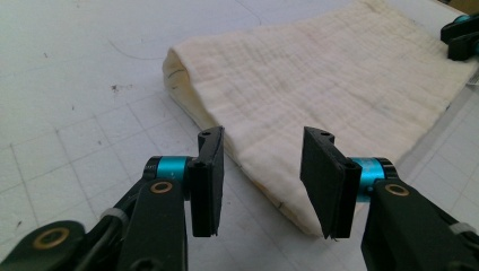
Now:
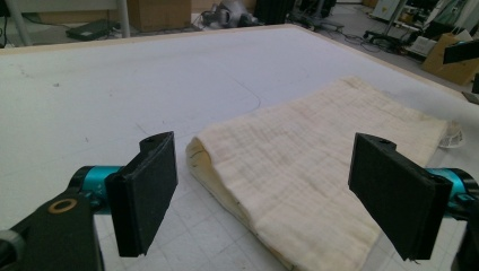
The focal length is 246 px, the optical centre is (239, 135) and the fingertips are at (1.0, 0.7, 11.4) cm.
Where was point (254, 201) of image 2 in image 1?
[241, 129]
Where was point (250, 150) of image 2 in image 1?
[241, 72]
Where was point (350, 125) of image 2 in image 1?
[366, 54]
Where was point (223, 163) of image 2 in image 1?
[205, 82]
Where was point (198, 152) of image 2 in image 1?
[177, 71]
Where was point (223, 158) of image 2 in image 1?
[205, 77]
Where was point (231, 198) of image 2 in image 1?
[213, 123]
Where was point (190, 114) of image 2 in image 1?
[174, 33]
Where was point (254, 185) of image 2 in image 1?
[243, 111]
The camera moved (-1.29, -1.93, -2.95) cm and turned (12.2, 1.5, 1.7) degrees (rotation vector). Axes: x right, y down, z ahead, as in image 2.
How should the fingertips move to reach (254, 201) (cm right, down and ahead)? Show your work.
Match in image 1: (241, 129)
Lens distortion: small
Corrected for the turn = (241, 129) rotated by (-12.2, -1.5, -1.7) degrees = (235, 182)
Shift in x = 235 − 254 = -19 px
Pixels from centre = 235 − 239 = -4 px
Depth = (focal length × move right − pixels from centre × move ahead) ÷ shift = (246 × (-1.29) − (-4) × (-2.95)) ÷ (-19) = (-317.34 − 11.8) ÷ (-19) = -329.14 ÷ (-19) = 17.3 cm
Right of the camera = (x − centre x) × depth ÷ focal length = (254 − 239) × 17.3 ÷ 246 = 1.1 cm
Down from the camera = (y − centre y) × depth ÷ focal length = (201 − 135) × 17.3 ÷ 246 = 4.6 cm
From the fingertips = (right, down, depth) − fingertips = (1.1, 4.6, 17.3) − (1.0, 0.7, 11.4) = (0.1, 3.9, 5.9) cm
Between the fingers? no
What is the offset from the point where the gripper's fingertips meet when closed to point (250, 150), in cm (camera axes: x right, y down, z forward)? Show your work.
Match in image 1: (241, 72)
Lens distortion: small
Corrected for the turn = (241, 72) rotated by (-12.2, -1.5, -1.7) degrees = (234, 126)
Shift in y = 126 − 150 = -24 px
Pixels from centre = 126 − 135 = -9 px
Depth = (focal length × move down − pixels from centre × move ahead) ÷ shift = (246 × (-1.93) − (-9) × (-2.95)) ÷ (-24) = (-474.78 − 26.55) ÷ (-24) = -501.33 ÷ (-24) = 20.9 cm
Right of the camera = (x − centre x) × depth ÷ focal length = (250 − 239) × 20.9 ÷ 246 = 0.9 cm
Down from the camera = (y − centre y) × depth ÷ focal length = (150 − 135) × 20.9 ÷ 246 = 1.3 cm
From the fingertips = (right, down, depth) − fingertips = (0.9, 1.3, 20.9) − (1.0, 0.7, 11.4) = (-0.1, 0.6, 9.5) cm
Between the fingers? no
